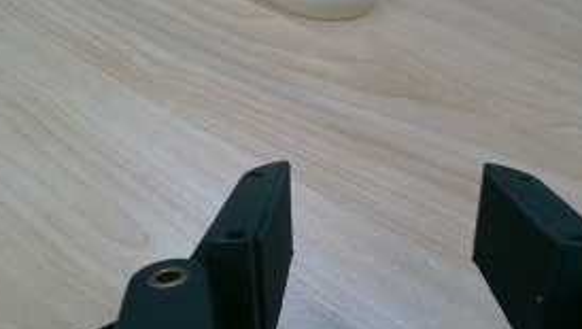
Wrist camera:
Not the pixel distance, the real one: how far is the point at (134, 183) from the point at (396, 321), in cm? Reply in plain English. As the crow flies, the point at (134, 183) to the point at (396, 321) is 9 cm.
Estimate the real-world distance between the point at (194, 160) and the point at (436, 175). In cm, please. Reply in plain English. Measured in 3D, the distance from the point at (194, 160) to the point at (436, 175) is 9 cm.
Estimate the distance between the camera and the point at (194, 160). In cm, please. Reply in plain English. The point at (194, 160) is at a depth of 16 cm.
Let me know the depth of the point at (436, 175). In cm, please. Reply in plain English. The point at (436, 175) lies at roughly 17 cm from the camera.
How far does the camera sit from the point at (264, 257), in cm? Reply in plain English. The distance between the lens and the point at (264, 257) is 8 cm.
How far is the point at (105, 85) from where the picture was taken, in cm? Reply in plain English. The image puts the point at (105, 85) at a depth of 18 cm.
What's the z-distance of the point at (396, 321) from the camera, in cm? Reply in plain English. Measured from the camera, the point at (396, 321) is 13 cm away.
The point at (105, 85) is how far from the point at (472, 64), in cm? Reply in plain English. The Euclidean distance from the point at (472, 64) to the point at (105, 85) measures 17 cm.
